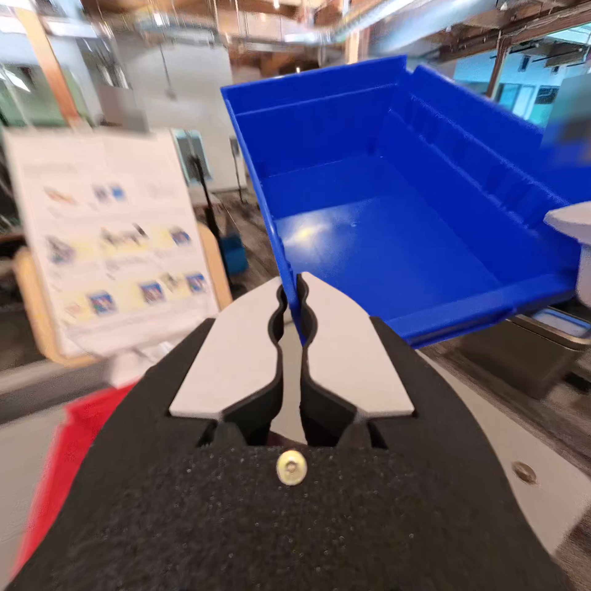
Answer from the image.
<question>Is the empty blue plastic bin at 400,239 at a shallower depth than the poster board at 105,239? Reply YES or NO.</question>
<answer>YES</answer>
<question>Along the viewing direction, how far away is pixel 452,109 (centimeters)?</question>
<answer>23.7</answer>
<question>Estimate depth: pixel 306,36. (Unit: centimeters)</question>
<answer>448.6</answer>
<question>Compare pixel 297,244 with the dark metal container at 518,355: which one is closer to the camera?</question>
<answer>pixel 297,244</answer>
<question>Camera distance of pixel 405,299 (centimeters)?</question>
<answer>22.5</answer>
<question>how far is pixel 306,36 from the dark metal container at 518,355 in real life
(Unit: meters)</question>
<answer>6.020</answer>
